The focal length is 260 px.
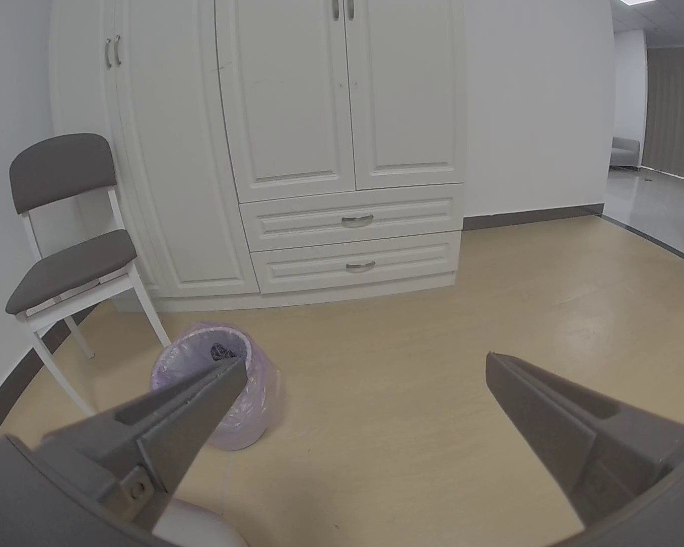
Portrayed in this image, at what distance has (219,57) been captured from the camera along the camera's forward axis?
584mm

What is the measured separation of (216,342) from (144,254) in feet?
1.982

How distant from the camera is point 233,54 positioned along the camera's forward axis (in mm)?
583

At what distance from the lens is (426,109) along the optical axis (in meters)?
0.698

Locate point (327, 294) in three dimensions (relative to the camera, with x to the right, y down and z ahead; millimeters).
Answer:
(-59, 84, 1050)

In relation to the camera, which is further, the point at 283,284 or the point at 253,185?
the point at 283,284

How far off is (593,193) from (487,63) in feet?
4.448

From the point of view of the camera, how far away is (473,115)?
45.19 inches

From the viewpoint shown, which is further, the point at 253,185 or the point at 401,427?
the point at 253,185

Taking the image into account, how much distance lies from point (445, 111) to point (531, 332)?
31.79 inches

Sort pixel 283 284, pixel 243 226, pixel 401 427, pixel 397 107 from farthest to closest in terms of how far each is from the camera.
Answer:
1. pixel 283 284
2. pixel 243 226
3. pixel 397 107
4. pixel 401 427

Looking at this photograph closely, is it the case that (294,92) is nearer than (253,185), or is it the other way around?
(294,92)

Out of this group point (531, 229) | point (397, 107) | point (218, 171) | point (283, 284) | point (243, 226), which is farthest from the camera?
point (531, 229)

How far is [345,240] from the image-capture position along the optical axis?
920 mm

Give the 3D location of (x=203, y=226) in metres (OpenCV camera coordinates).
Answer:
(-0.497, -0.154, 0.867)

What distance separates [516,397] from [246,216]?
903mm

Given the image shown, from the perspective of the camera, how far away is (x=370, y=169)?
2.611 feet

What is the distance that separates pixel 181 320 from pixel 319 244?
26.96 inches

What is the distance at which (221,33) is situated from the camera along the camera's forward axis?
543 mm

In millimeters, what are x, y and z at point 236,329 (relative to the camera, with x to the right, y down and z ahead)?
(-254, 138, 617)

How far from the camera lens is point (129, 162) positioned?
0.724 m

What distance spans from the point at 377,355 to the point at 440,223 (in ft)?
1.685

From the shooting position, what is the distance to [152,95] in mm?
620
